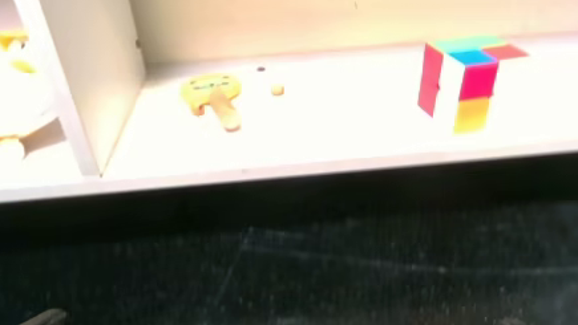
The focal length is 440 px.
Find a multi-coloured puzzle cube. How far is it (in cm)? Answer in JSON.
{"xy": [463, 60], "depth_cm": 27.2}
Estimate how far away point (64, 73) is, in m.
0.242
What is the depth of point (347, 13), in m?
0.412
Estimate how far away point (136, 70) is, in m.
0.389
